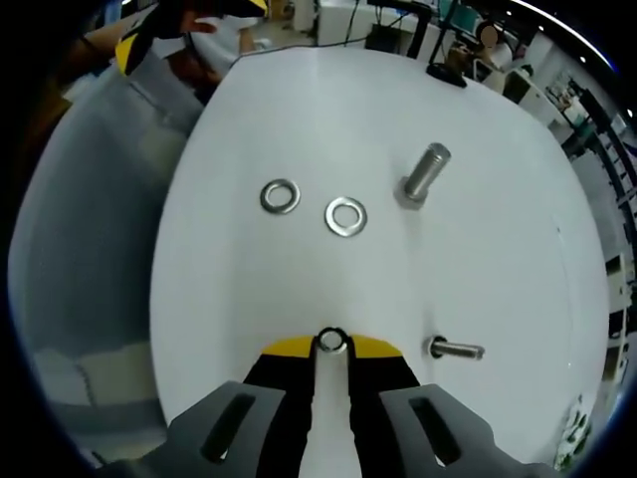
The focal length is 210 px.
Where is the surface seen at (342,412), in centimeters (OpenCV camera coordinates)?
(1.2, 12.8, 12.1)

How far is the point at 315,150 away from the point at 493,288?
23.0 centimetres

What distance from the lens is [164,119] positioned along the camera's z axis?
0.18m

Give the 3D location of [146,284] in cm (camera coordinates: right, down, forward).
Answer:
(-17.5, 4.0, 14.7)

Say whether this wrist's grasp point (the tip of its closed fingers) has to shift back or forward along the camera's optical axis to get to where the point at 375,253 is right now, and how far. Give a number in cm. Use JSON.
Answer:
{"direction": "forward", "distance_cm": 4.0}

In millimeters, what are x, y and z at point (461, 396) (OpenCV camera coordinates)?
(123, 140, 123)

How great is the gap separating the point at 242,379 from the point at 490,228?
0.914 feet

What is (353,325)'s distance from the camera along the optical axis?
0.479 feet

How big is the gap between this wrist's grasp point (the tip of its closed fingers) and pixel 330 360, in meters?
0.03

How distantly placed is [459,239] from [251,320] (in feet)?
0.64

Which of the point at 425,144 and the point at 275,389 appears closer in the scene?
the point at 275,389

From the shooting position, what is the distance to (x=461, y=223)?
18.1 cm

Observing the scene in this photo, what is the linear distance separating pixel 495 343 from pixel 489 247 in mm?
100

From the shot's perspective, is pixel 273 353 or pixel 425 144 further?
pixel 425 144

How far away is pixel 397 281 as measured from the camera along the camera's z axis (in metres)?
0.16

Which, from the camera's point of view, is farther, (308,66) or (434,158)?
(308,66)

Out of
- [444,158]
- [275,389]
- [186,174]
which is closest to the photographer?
[275,389]

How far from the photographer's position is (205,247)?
6.26 inches

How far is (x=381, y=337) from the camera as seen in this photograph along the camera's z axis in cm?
14.4

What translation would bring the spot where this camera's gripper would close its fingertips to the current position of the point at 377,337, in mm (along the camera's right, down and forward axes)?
(34, 8, 18)

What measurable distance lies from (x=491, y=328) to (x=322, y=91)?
35.4 cm

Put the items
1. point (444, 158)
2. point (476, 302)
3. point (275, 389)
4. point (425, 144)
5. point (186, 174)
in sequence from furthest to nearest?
point (425, 144)
point (186, 174)
point (476, 302)
point (444, 158)
point (275, 389)

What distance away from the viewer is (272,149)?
19.7cm

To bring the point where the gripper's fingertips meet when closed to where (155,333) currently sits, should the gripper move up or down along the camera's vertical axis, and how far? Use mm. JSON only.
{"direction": "down", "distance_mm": 18}

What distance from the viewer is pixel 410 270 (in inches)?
6.39

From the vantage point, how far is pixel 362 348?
0.09m
